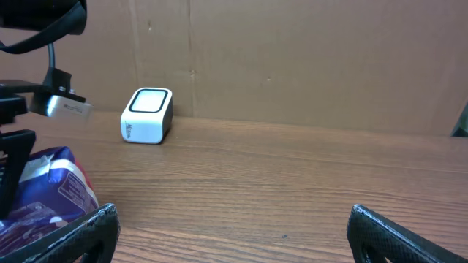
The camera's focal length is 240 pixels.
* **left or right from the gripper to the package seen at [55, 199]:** left
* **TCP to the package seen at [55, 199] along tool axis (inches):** 4
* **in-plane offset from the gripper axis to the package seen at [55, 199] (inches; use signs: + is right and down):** -6, 3
